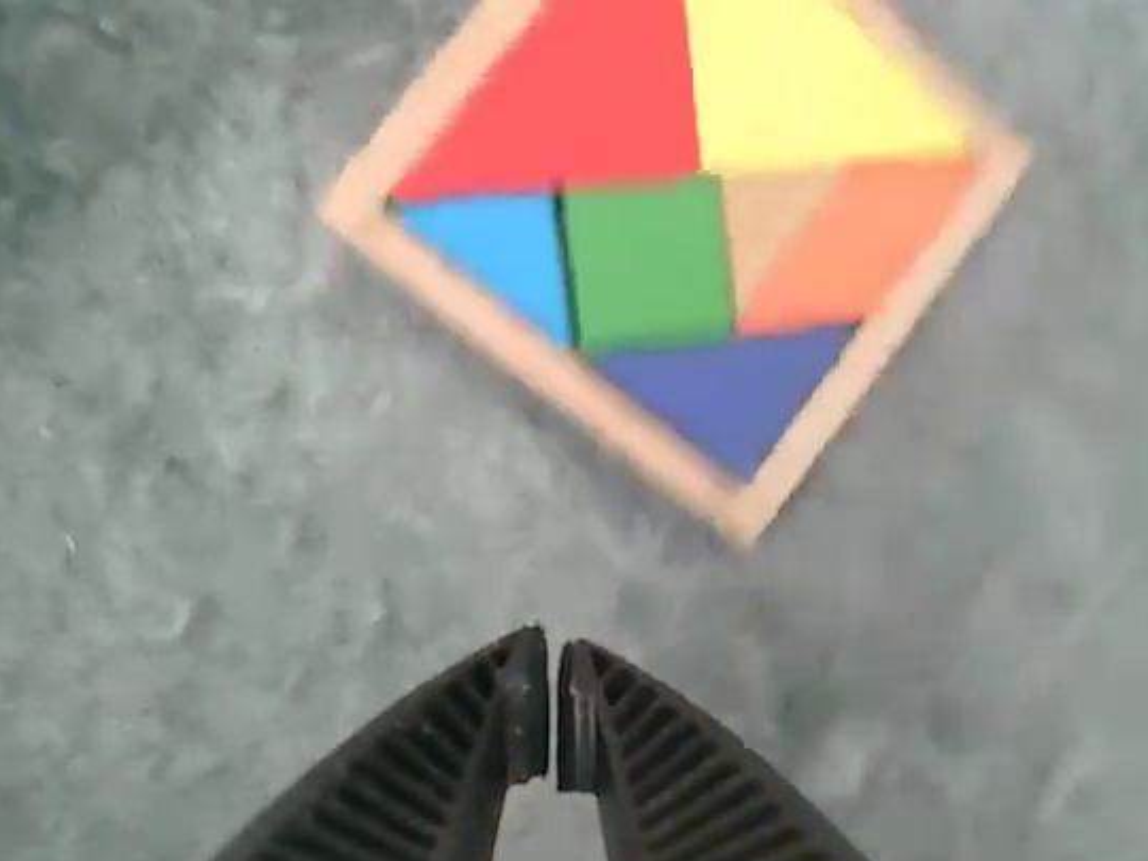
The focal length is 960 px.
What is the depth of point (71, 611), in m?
0.204
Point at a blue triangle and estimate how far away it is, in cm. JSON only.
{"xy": [502, 239], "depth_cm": 21.0}
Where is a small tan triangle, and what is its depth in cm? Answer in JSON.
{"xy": [766, 207], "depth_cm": 21.8}
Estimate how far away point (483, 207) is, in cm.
20.8
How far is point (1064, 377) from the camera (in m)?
0.253
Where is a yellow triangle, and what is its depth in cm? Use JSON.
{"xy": [800, 90], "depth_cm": 21.7}
